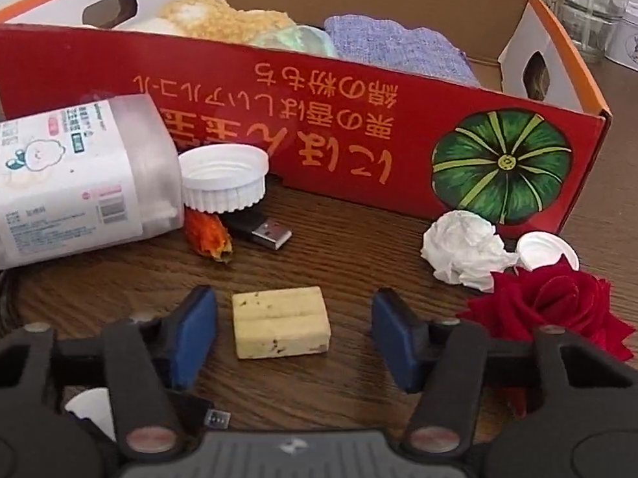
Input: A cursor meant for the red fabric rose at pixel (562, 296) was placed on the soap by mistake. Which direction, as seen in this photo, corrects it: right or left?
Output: Right
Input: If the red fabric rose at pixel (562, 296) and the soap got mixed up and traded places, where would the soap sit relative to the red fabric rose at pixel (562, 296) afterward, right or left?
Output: Right
